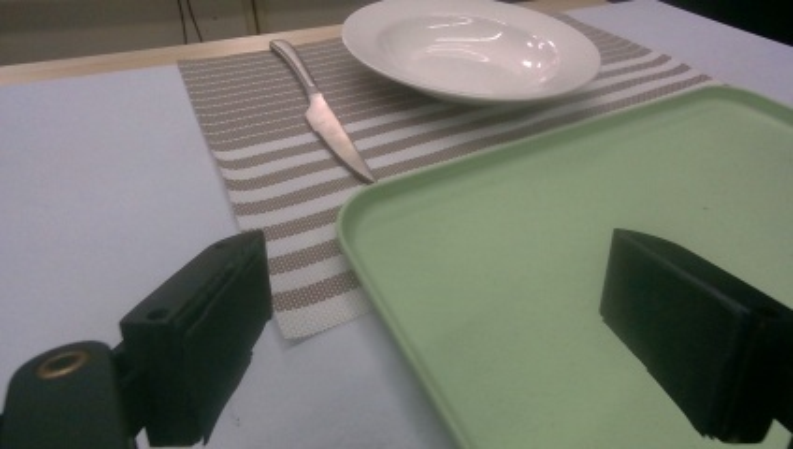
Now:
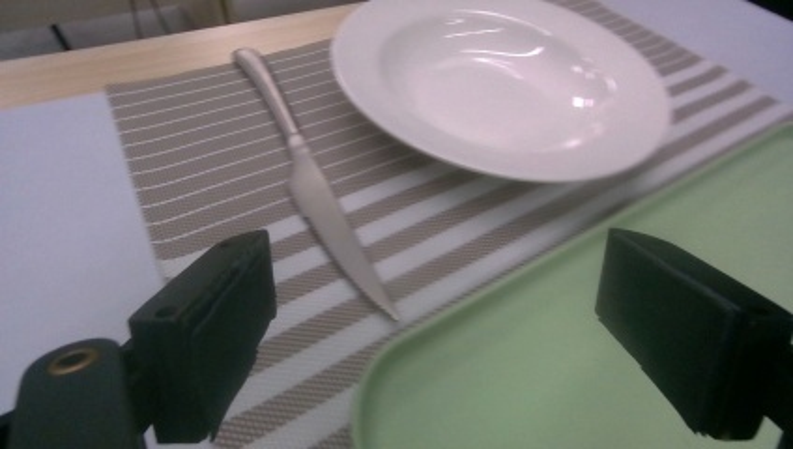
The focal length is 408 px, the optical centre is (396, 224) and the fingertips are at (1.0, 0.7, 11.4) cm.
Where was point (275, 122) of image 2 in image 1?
[298, 82]
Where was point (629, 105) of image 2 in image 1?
[566, 61]
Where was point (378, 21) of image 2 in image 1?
[379, 15]
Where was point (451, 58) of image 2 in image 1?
[433, 44]
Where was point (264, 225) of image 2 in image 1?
[286, 137]
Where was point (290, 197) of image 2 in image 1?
[306, 122]
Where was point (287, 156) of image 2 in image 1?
[305, 99]
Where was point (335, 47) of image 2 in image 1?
[345, 28]
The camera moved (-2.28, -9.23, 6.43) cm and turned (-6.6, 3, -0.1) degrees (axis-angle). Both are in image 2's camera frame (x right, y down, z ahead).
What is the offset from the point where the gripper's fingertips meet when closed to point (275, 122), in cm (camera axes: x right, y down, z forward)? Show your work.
Match in image 1: (298, 82)
Lens distortion: small
Without the rotation = (298, 82) rotated by (6.6, -3, 0.1) degrees = (270, 24)
Parallax in y = 24 − 122 = -98 px
Pixels from centre = 24 − 224 = -200 px
Depth = (focal length × move down − pixels from centre × move ahead) / parallax = (408 × (-9.23) − (-200) × 6.43) / (-98) = (-3765.84 − (-1286)) / (-98) = -2479.84 / (-98) = 25.3 cm
Right of the camera = (x − centre x) × depth / focal length = (275 − 396) × 25.3 / 408 = -7.5 cm
Down from the camera = (y − centre y) × depth / focal length = (122 − 224) × 25.3 / 408 = -6.3 cm
Offset = (right, down, depth) − fingertips = (-7.5, -6.3, 25.3) − (1.0, 0.7, 11.4) = (-8.5, -7.0, 13.9) cm
Between the fingers? no
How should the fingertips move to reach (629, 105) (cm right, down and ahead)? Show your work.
Match in image 1: (566, 61)
Lens distortion: small
Without the rotation = (566, 61) rotated by (6.6, -3, 0.1) degrees = (550, 8)
Parallax in y = 8 − 105 = -97 px
Pixels from centre = 8 − 224 = -216 px
Depth = (focal length × move down − pixels from centre × move ahead) / parallax = (408 × (-9.23) − (-216) × 6.43) / (-97) = (-3765.84 − (-1388.88)) / (-97) = -2376.96 / (-97) = 24.5 cm
Right of the camera = (x − centre x) × depth / focal length = (629 − 396) × 24.5 / 408 = 14.0 cm
Down from the camera = (y − centre y) × depth / focal length = (105 − 224) × 24.5 / 408 = -7.1 cm
Offset = (right, down, depth) − fingertips = (14.0, -7.1, 24.5) − (1.0, 0.7, 11.4) = (13.0, -7.8, 13.1) cm
Between the fingers? no
